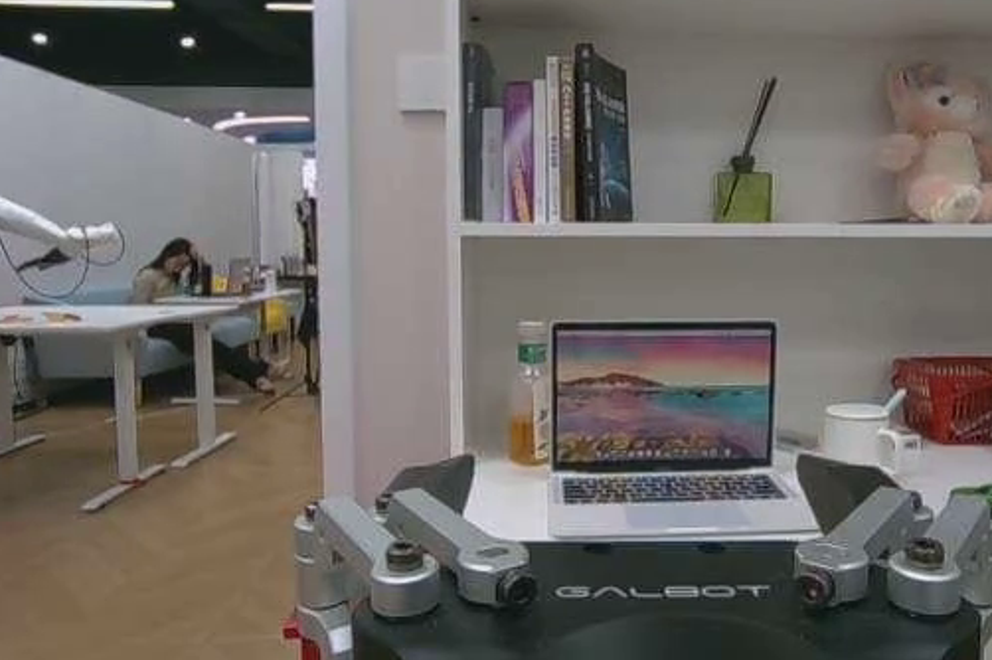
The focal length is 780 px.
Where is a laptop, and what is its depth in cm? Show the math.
Pixel: (664, 427)
Edge pixels: (554, 430), (773, 430)
Span in the image = 773 - 554 = 219 px
Actual span ~ 29.0 cm
Depth = focal length * actual span / span in the image = 780 * 29.0 / 219 = 103.3 cm
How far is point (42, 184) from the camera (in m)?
4.593
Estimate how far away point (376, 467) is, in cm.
131.6
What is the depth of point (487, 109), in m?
1.123
